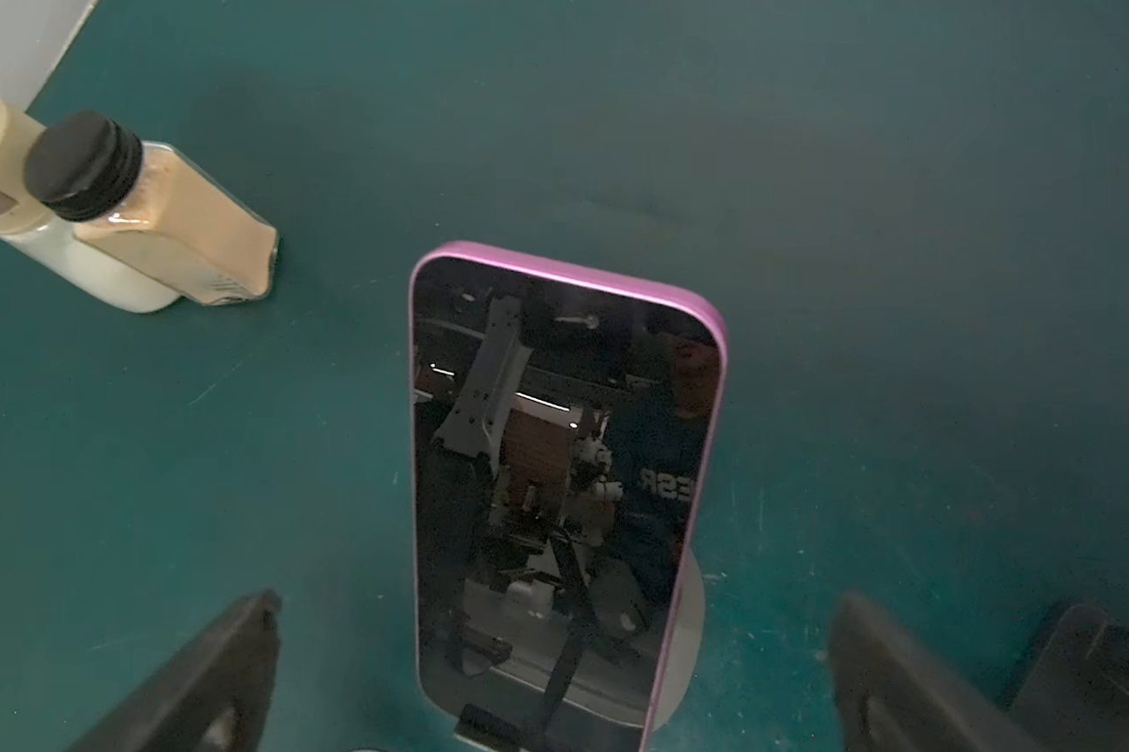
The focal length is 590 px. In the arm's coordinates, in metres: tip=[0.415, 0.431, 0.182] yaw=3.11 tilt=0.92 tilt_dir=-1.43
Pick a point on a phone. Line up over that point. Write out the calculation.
Phone: at (566, 367)
Where the gripper would land: (600, 611)
Offset right in the image ≈ 0.001 m
Offset up in the image ≈ 0.045 m
Image right, in the arm's axes = (cos(yaw), sin(yaw)) = (cos(3.11), sin(3.11)) = (-1.000, 0.032)
Image up, in the arm's axes = (-sin(yaw), cos(yaw)) = (-0.032, -1.000)
Move = offset right * image right + offset up * image up = 0.001 * (-1.000, 0.032) + 0.045 * (-0.032, -1.000) = (-0.002, -0.045) m
Target = tip + move = (0.415, 0.431) + (-0.002, -0.045) = (0.413, 0.386) m
Length of the move = sqrt((-0.002)^2 + (-0.045)^2) = 0.045 m
Lined up before moving (within 0.02 m)? 0.045 >= 0.02, so no
